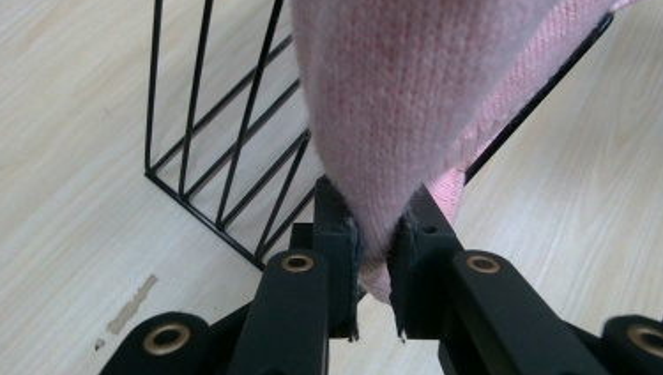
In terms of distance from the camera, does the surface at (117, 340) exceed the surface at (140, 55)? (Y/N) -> N
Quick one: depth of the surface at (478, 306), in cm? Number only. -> 6.3
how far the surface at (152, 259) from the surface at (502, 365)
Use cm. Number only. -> 23.4
